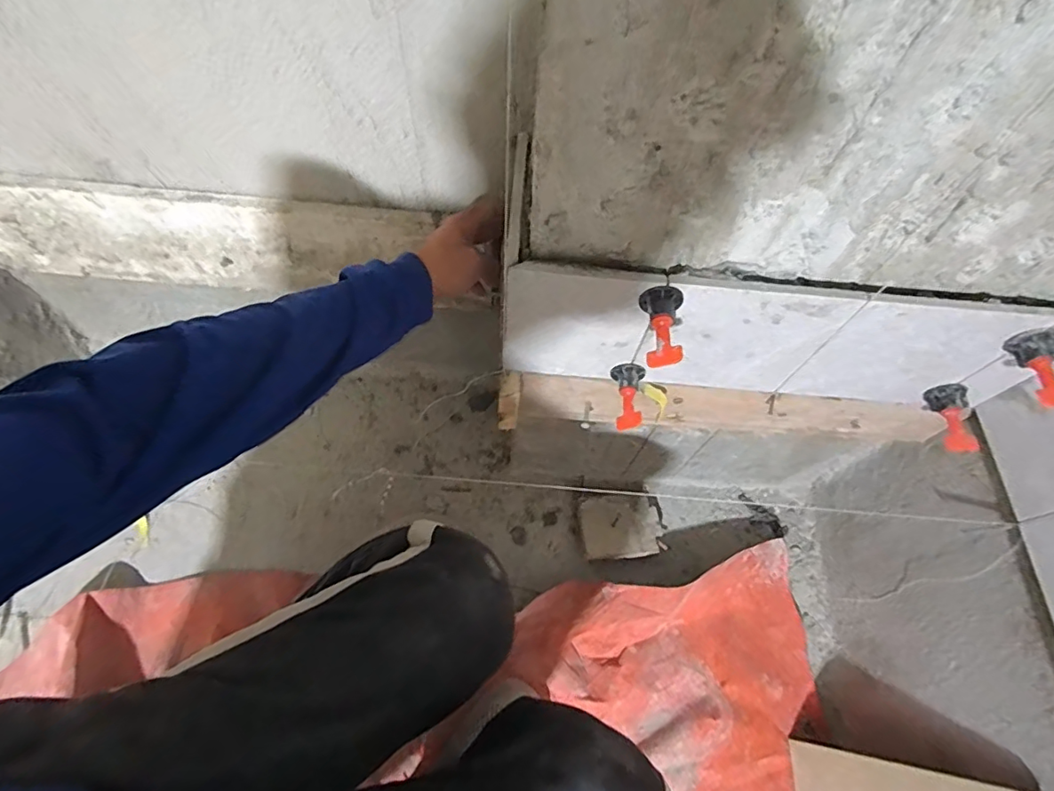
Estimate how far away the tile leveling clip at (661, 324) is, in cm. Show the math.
Endpoints: (659, 286), (669, 366)
Physical size ≈ 6.1 cm
Size in the image = √((669 − 659)² + (366 − 286)²) = 81 px
Focal length ≈ 520 px
Distance = focal length × physical size ÷ size in the image = 520 × 6.1 ÷ 81 = 39.2 cm
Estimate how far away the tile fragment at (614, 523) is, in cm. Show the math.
Endpoints: (579, 527), (661, 527)
Physical size ≈ 12.6 cm
Size in the image = 661 − 579 = 82 px
Distance = focal length × physical size ÷ size in the image = 520 × 12.6 ÷ 82 = 79.9 cm
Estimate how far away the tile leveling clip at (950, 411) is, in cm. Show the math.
Endpoints: (943, 384), (957, 453)
Physical size ≈ 6.5 cm
Size in the image = √((957 − 943)² + (453 − 384)²) = 70 px
Distance = focal length × physical size ÷ size in the image = 520 × 6.5 ÷ 70 = 48.3 cm
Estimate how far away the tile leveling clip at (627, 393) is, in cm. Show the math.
Endpoints: (626, 363), (633, 428)
Physical size ≈ 6.1 cm
Size in the image = √((633 − 626)² + (428 − 363)²) = 65 px
Distance = focal length × physical size ÷ size in the image = 520 × 6.1 ÷ 65 = 48.8 cm
